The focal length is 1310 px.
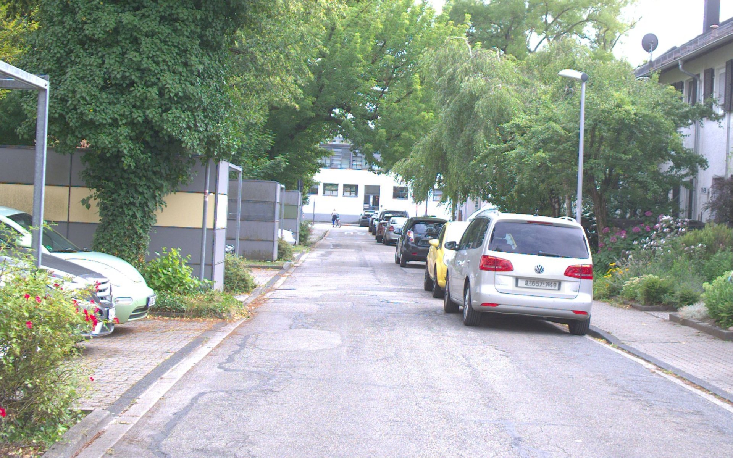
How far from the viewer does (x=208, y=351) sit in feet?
46.9

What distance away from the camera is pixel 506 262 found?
57.6 feet

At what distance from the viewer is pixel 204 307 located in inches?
704

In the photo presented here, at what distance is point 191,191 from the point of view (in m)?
20.0

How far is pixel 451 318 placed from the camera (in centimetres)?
1997

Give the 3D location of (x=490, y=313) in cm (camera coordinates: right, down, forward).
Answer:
(174, 122, 1796)

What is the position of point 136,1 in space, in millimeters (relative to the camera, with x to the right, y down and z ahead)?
(-3182, -3093, 18246)

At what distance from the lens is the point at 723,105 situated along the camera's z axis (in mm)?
29661

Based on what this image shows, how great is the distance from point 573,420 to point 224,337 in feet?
22.2

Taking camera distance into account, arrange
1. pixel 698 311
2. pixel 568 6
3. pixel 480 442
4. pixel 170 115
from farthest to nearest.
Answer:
pixel 568 6 > pixel 698 311 > pixel 170 115 > pixel 480 442

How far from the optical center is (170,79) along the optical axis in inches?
696

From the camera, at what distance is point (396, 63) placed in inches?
2166

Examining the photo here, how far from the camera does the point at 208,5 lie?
18.3 metres

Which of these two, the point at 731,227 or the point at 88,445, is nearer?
the point at 88,445

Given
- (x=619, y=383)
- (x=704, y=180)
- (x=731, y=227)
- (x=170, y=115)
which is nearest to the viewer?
(x=619, y=383)

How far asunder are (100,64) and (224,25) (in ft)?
6.11

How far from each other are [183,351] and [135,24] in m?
5.53

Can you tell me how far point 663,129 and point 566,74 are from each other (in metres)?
3.13

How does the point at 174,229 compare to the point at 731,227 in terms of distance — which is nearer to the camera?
the point at 174,229

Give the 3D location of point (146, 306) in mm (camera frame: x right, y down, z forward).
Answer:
(-2501, 937, 15035)

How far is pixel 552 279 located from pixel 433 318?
2693mm

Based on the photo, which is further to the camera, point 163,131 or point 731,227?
point 731,227

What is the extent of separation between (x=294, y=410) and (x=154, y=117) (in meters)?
8.41
